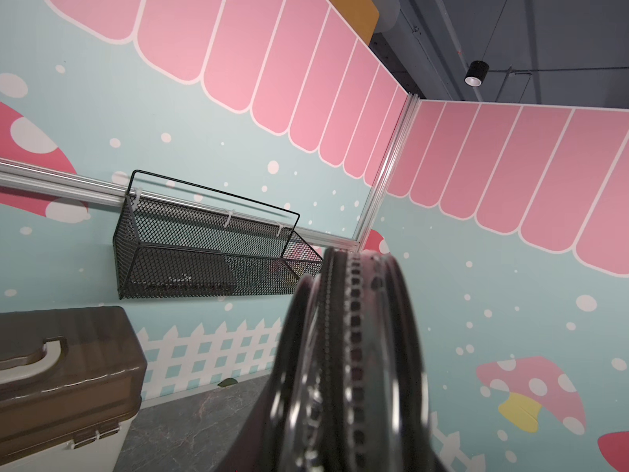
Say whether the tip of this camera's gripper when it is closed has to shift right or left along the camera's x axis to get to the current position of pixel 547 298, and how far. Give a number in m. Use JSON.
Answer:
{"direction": "right", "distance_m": 0.514}

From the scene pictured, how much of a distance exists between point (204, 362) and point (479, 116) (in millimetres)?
979

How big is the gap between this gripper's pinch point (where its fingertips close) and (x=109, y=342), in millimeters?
480

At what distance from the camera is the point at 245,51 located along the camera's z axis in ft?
1.713

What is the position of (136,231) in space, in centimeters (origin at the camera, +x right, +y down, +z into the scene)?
(-23.9, -0.7, 37.0)

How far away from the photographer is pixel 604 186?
1.699 feet

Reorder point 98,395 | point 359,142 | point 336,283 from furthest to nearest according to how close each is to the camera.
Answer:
point 359,142 > point 98,395 > point 336,283

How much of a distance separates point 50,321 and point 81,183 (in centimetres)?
20.4

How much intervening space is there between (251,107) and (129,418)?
1.828ft

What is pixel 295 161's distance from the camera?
2.244ft

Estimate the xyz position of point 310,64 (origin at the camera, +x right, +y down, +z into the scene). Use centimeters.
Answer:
(-0.8, -38.2, 61.7)

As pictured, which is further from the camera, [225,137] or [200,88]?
[225,137]

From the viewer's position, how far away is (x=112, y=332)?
17.83 inches

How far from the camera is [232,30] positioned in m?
0.497

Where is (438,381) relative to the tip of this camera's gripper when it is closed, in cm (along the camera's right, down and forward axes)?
(33.0, 31.8, 60.4)

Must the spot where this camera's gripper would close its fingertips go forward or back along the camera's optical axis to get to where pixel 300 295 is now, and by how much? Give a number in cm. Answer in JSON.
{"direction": "back", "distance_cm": 1.7}

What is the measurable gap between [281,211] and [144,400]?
0.519 meters

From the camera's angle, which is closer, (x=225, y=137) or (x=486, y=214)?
(x=225, y=137)

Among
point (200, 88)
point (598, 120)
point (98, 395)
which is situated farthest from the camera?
point (598, 120)

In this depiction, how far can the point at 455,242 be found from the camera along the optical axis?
2.351 ft

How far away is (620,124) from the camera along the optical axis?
1.674 ft

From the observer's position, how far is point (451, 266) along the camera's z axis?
71.5cm

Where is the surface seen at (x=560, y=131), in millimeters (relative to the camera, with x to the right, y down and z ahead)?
(577, -229, 580)

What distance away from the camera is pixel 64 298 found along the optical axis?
0.479 metres

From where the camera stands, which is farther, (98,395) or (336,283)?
(98,395)

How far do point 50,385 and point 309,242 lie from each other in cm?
56.0

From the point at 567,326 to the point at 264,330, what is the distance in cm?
74.7
